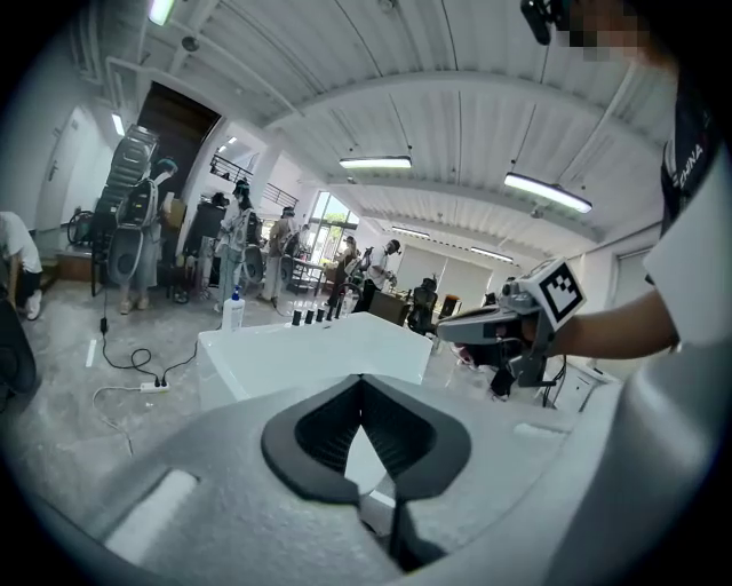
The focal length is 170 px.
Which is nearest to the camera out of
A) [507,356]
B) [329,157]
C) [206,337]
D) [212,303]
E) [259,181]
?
[507,356]

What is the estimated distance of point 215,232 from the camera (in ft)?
7.378

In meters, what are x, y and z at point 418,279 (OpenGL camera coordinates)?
(1.712, 0.350, -5.261)

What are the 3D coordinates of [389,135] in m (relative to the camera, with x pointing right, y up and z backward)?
(0.370, 2.199, -1.947)

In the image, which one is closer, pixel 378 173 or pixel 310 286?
pixel 378 173

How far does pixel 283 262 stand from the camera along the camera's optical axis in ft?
8.695

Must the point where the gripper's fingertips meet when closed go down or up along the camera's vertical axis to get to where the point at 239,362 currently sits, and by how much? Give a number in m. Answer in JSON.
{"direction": "down", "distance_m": 0.190}

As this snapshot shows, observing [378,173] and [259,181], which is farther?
[378,173]

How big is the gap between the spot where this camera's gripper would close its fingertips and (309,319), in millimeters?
982

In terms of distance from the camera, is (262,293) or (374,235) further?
(374,235)

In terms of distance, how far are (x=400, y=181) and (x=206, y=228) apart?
3500 millimetres

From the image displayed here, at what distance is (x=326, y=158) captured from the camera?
295.8 cm

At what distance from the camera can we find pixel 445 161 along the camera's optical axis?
2.099 metres

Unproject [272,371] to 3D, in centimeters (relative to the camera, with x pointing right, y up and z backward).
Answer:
(-31.1, -27.7, -52.5)

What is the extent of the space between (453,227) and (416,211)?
3.604 feet

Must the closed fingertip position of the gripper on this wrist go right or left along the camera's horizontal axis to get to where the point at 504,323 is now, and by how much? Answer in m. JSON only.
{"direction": "right", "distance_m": 0.158}

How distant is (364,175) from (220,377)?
3.980 m

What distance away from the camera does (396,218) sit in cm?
486.6

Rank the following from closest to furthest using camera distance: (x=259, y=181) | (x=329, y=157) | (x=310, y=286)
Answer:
(x=259, y=181)
(x=329, y=157)
(x=310, y=286)

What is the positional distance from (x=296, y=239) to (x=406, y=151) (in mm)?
2234

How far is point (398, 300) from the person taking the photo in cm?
244.9

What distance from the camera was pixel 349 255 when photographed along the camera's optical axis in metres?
3.693

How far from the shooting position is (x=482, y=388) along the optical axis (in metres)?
2.138

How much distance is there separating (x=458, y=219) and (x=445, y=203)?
0.745 m

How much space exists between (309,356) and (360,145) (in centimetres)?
312.7

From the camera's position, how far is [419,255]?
5.255 meters

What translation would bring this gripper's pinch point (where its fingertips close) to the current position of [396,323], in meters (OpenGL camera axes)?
(0.469, -0.414, -2.340)
